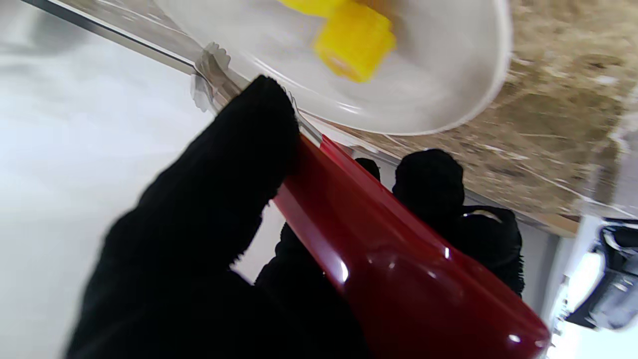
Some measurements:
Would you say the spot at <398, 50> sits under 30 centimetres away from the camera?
Yes
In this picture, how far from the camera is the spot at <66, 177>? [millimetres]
477 millimetres
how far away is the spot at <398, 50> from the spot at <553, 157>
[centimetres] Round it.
21 centimetres
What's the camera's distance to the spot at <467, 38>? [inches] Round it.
6 inches
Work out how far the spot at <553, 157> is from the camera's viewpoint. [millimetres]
274 millimetres
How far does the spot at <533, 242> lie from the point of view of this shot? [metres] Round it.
0.63 metres
